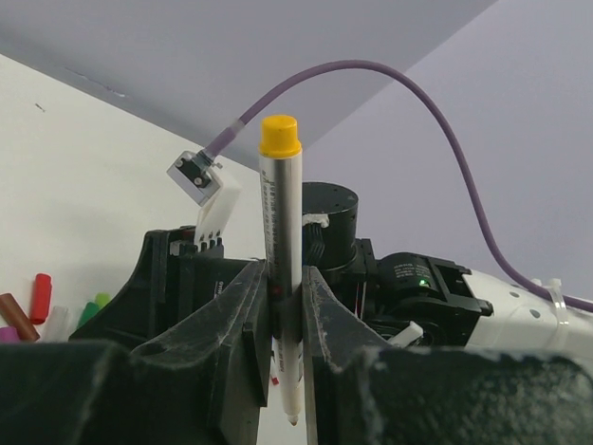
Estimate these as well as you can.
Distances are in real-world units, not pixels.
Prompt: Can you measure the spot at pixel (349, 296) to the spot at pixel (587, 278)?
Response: approx 63.9 cm

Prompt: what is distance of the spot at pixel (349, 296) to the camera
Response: It's about 27.4 cm away.

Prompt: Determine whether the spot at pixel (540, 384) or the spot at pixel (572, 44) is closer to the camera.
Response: The spot at pixel (540, 384) is in front.

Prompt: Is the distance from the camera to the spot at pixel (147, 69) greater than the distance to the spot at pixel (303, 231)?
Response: yes

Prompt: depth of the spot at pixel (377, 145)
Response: 92.9 cm, roughly.

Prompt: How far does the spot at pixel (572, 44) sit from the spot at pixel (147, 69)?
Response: That's roughly 78.4 cm.

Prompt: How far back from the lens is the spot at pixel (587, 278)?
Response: Approximately 70.3 cm.

